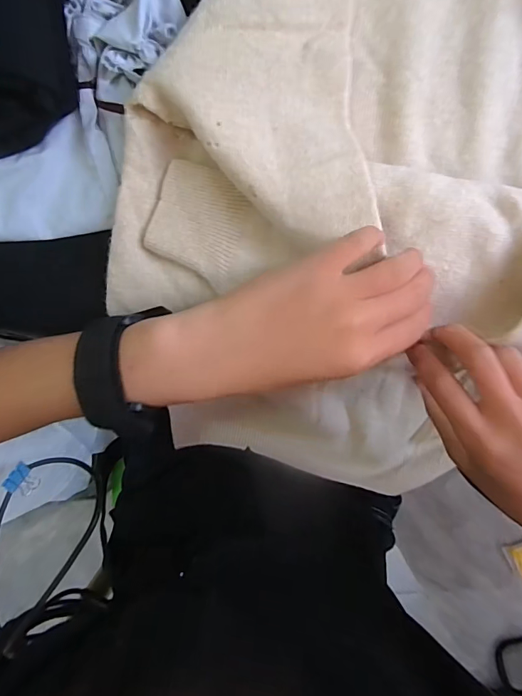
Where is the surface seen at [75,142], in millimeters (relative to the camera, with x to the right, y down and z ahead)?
(-122, -136, 245)

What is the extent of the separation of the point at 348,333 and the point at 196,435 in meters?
0.282

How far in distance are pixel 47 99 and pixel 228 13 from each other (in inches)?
4.67

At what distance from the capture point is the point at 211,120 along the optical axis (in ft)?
0.709

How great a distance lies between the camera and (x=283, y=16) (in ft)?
0.735

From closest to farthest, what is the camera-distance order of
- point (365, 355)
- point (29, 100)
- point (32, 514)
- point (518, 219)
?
1. point (365, 355)
2. point (29, 100)
3. point (518, 219)
4. point (32, 514)

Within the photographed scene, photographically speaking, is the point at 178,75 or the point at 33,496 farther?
the point at 33,496

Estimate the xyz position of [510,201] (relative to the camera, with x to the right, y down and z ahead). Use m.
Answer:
(0.150, -0.089, 0.241)

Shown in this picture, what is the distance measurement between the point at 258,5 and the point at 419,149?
0.435 feet

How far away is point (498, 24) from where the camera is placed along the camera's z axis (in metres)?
0.242

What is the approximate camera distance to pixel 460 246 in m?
0.248

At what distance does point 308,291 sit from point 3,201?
214 mm

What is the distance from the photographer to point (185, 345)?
185 mm

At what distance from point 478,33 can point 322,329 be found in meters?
0.231

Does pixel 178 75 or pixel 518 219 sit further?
pixel 518 219

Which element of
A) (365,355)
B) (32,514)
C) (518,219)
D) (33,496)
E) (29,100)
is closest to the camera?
(365,355)

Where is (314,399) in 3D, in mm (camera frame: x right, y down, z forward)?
(49, 46, 387)

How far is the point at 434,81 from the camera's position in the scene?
0.815 feet

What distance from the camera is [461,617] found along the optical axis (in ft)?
3.722

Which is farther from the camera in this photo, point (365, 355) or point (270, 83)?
point (270, 83)

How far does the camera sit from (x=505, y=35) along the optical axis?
243 mm

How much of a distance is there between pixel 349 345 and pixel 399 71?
192 millimetres

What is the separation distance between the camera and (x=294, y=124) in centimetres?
23.2
